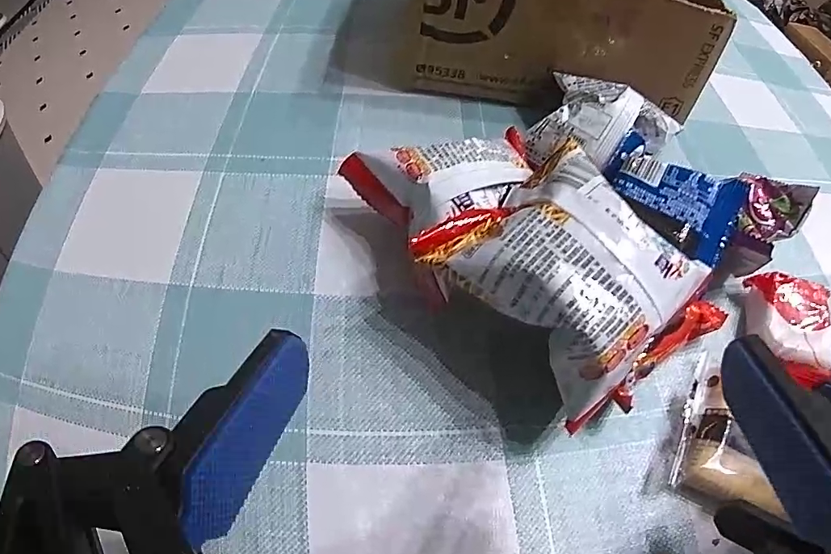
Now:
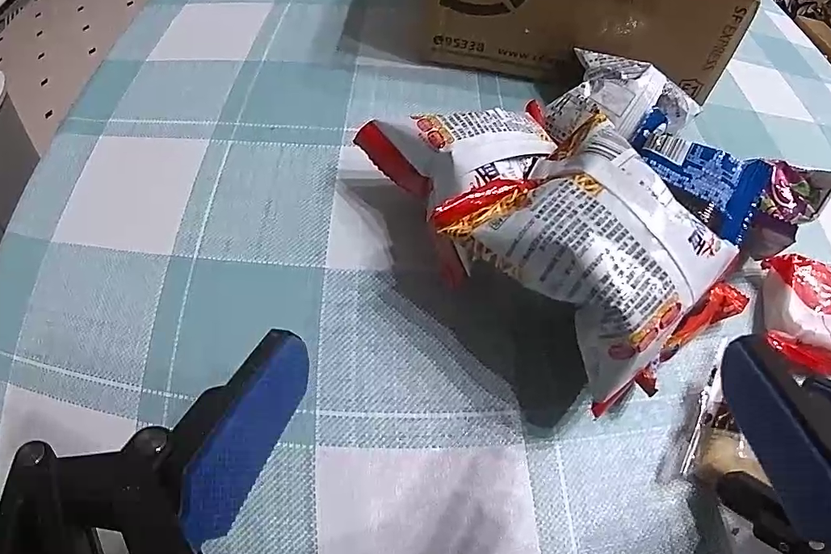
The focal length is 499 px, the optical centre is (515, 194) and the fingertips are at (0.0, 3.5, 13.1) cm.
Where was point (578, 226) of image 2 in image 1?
[544, 254]
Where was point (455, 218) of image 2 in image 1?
[430, 247]
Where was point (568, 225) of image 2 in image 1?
[535, 253]
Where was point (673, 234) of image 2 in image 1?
[638, 259]
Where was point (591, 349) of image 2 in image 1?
[563, 370]
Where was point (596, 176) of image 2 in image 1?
[562, 205]
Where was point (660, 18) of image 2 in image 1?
[637, 40]
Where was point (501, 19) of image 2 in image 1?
[480, 47]
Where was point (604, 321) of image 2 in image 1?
[573, 343]
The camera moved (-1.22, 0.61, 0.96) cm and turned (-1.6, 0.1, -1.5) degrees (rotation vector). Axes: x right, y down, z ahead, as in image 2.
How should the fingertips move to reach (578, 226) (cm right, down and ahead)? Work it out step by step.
In image 1: (544, 254)
Lens distortion: small
With the camera's turn undone = (544, 254) rotated by (1.6, -0.1, 1.5) degrees = (542, 241)
Disparity in x = 542 - 578 = -36 px
Pixels from centre = 542 - 515 = 27 px
Depth = (focal length · move right - pixels from centre · move ahead) / disparity = (499 · (-1.22) - 27 · 0.96) / (-36) = (-608.78 - 25.92) / (-36) = -634.7 / (-36) = 17.6 cm
Right of the camera = (x - centre x) · depth / focal length = (578 - 515) · 17.6 / 499 = 2.2 cm
Down from the camera = (y - centre y) · depth / focal length = (226 - 194) · 17.6 / 499 = 1.1 cm
Offset = (right, down, depth) - fingertips = (2.2, 1.1, 17.6) - (0.0, 3.5, 13.1) = (2.2, -2.4, 4.5) cm
Between the fingers? no
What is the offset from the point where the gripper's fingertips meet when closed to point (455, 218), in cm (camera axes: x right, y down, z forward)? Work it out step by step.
In image 1: (430, 247)
Lens distortion: small
With the camera's turn undone = (430, 247) rotated by (1.6, -0.1, 1.5) degrees = (428, 231)
Disparity in x = 428 - 455 = -27 px
Pixels from centre = 428 - 515 = -87 px
Depth = (focal length · move right - pixels from centre · move ahead) / disparity = (499 · (-1.22) - (-87) · 0.96) / (-27) = (-608.78 - (-83.52)) / (-27) = -525.26 / (-27) = 19.5 cm
Right of the camera = (x - centre x) · depth / focal length = (455 - 515) · 19.5 / 499 = -2.3 cm
Down from the camera = (y - centre y) · depth / focal length = (218 - 194) · 19.5 / 499 = 0.9 cm
Offset = (right, down, depth) - fingertips = (-2.3, 0.9, 19.5) - (0.0, 3.5, 13.1) = (-2.3, -2.6, 6.4) cm
Between the fingers? no
